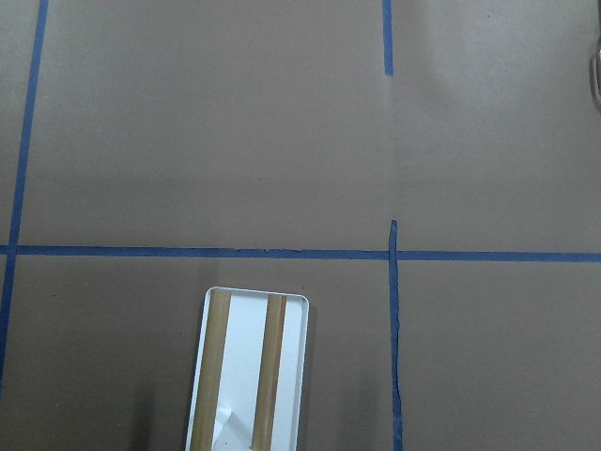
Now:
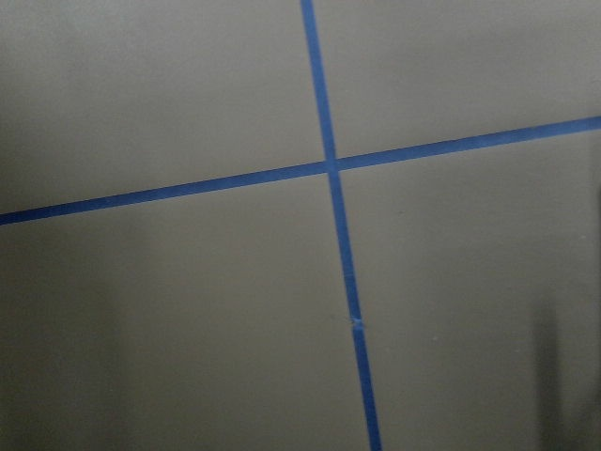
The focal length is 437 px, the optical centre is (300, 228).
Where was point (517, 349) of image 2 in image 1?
[120, 423]
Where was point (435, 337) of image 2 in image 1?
[57, 404]
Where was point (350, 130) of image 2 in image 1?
[33, 225]
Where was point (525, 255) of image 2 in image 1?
[140, 344]
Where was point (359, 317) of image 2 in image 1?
[1, 378]
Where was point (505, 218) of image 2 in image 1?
[131, 312]
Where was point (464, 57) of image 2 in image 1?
[125, 190]
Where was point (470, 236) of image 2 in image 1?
[102, 322]
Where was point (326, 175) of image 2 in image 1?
[5, 256]
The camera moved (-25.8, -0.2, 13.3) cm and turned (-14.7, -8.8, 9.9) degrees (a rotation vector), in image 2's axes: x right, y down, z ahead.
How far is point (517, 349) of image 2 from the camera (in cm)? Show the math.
Match in image 1: (120, 423)
Lens distortion: small
With the camera's turn undone = (120, 423) rotated by (14.7, 8.8, -9.9) degrees = (227, 314)
Parallax in x = 227 − 517 = -290 px
Pixels from centre = 227 − 300 = -73 px
Depth = (focal length × move right − pixels from centre × move ahead) ÷ parallax = (437 × (-25.8) − (-73) × 13.3) ÷ (-290) = (-11274.6 − (-970.9)) ÷ (-290) = -10303.7 ÷ (-290) = 35.5 cm
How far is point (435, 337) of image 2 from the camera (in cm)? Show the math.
Match in image 1: (57, 404)
Lens distortion: small
With the camera's turn undone = (57, 404) rotated by (14.7, 8.8, -9.9) degrees = (172, 305)
Parallax in x = 172 − 435 = -263 px
Pixels from centre = 172 − 300 = -128 px
Depth = (focal length × move right − pixels from centre × move ahead) ÷ parallax = (437 × (-25.8) − (-128) × 13.3) ÷ (-263) = (-11274.6 − (-1702.4)) ÷ (-263) = -9572.2 ÷ (-263) = 36.4 cm
